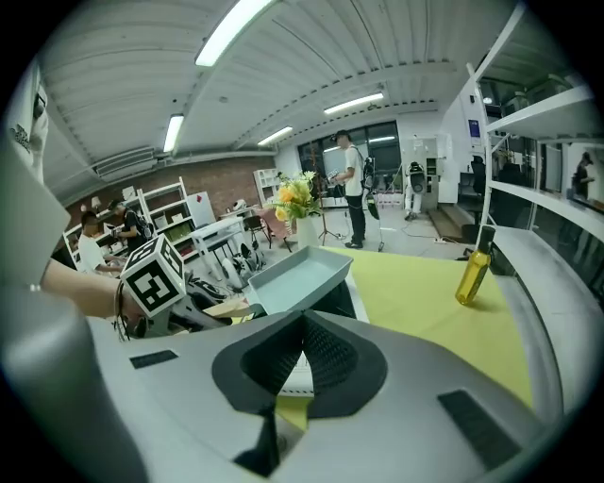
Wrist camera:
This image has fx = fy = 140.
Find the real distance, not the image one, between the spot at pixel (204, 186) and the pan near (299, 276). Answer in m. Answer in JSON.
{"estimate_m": 4.600}
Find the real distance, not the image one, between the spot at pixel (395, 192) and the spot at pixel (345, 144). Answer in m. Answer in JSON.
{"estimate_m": 2.833}
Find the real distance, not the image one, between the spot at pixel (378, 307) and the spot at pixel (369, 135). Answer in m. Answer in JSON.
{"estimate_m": 4.933}
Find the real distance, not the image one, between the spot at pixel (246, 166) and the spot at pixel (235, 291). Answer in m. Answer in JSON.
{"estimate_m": 4.425}
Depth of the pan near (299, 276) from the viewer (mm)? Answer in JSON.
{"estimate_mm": 351}
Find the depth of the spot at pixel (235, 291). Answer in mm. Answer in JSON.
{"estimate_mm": 1711}
